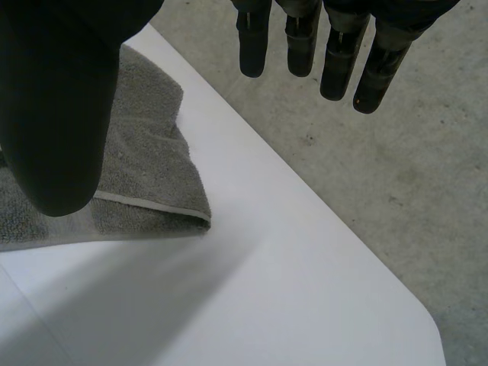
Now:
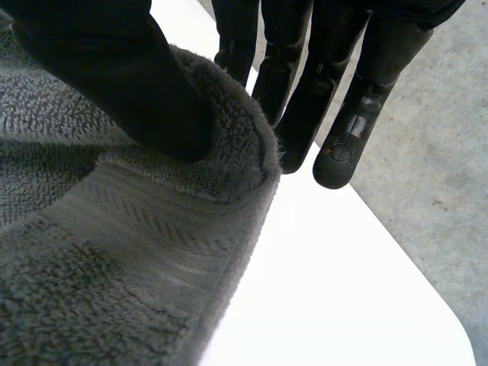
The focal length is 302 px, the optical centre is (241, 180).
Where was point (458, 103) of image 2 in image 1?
[398, 105]
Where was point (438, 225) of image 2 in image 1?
[396, 220]
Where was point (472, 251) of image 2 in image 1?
[429, 242]
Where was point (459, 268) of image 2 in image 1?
[420, 259]
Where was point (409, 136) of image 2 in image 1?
[359, 139]
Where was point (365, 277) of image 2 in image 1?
[323, 276]
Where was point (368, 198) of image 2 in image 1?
[330, 201]
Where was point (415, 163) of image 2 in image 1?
[368, 164]
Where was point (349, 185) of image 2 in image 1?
[311, 190]
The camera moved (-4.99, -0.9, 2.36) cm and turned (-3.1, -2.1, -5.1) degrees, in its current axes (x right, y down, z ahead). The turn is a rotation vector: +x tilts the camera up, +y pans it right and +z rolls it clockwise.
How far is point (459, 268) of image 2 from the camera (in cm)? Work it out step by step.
Match in image 1: (420, 259)
Lens distortion: small
With the camera's turn undone = (420, 259) rotated by (3.1, 2.1, 5.1) degrees = (425, 259)
Disparity in x = 425 - 459 = -34 px
Pixels from centre = 425 - 241 = 184 px
Depth = (focal length · move right - pixels from centre · move ahead) / disparity = (302 · (-4.99) - 184 · 2.36) / (-34) = (-1506.98 - 434.24) / (-34) = -1941.22 / (-34) = 57.1 cm
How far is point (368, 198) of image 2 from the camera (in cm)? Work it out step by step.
Match in image 1: (330, 201)
Lens distortion: small
With the camera's turn undone = (330, 201) rotated by (3.1, 2.1, 5.1) degrees = (340, 193)
Disparity in x = 340 - 368 = -28 px
Pixels from centre = 340 - 241 = 99 px
Depth = (focal length · move right - pixels from centre · move ahead) / disparity = (302 · (-4.99) - 99 · 2.36) / (-28) = (-1506.98 - 233.64) / (-28) = -1740.62 / (-28) = 62.2 cm
